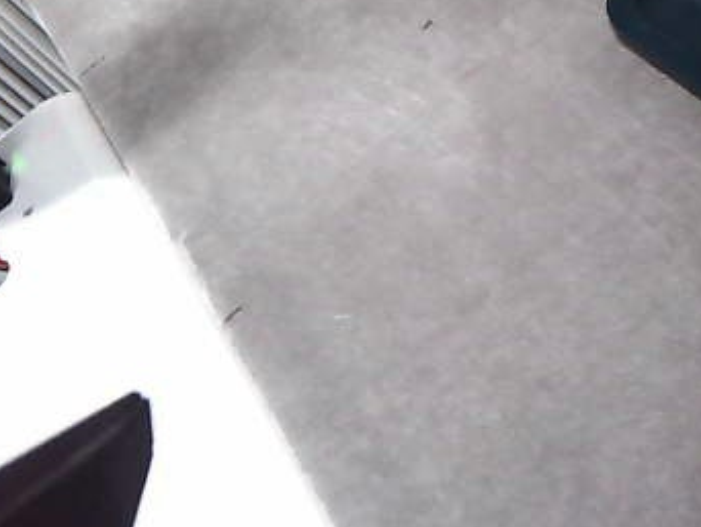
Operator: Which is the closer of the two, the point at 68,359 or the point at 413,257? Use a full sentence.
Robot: Looking at the point at 68,359 and the point at 413,257, the camera sits closer to the point at 413,257.
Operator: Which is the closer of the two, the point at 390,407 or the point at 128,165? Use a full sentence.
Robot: Looking at the point at 390,407 and the point at 128,165, the camera sits closer to the point at 390,407.
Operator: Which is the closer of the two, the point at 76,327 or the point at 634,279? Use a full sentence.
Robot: Looking at the point at 76,327 and the point at 634,279, the camera sits closer to the point at 634,279.
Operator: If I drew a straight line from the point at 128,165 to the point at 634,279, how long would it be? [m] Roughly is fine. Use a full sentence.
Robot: A straight line from the point at 128,165 to the point at 634,279 would be 0.27 m long.
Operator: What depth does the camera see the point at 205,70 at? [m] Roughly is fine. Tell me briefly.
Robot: The point at 205,70 sits 0.48 m from the camera.
